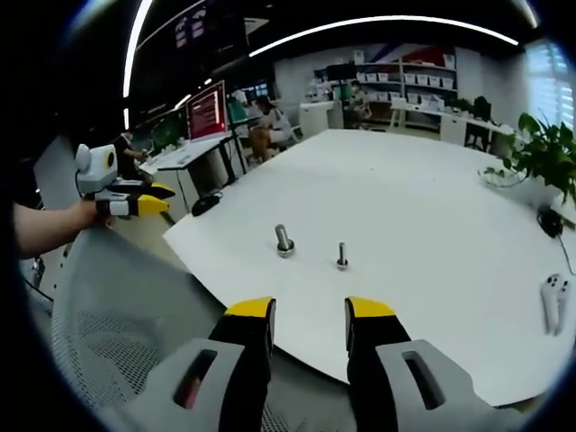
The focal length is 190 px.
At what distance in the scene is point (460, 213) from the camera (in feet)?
1.216

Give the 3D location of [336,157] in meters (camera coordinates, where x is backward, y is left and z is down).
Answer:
(-0.772, -0.148, -0.243)

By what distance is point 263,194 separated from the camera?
60.5cm

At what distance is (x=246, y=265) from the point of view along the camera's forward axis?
373 millimetres

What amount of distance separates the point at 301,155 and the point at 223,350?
874 millimetres

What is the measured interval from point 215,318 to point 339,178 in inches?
20.80

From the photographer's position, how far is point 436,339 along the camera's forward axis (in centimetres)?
17.9

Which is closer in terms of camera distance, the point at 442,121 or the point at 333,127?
the point at 442,121

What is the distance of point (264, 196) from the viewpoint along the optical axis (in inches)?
23.42

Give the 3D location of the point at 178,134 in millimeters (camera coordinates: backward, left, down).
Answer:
(-3085, 2532, -1673)

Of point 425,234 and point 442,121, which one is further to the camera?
point 442,121

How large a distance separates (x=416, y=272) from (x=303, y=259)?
0.706 ft

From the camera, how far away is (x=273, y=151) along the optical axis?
8.866 feet

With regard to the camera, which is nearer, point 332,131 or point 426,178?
point 426,178

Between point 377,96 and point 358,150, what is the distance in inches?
208.65

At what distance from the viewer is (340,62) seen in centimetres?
428.1

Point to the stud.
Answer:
(284, 241)

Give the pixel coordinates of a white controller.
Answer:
(554, 301)

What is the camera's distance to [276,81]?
4.985 m
